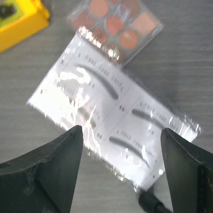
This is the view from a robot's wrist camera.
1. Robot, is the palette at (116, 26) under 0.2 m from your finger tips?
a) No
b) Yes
b) Yes
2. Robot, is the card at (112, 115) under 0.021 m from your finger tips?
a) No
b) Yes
a) No
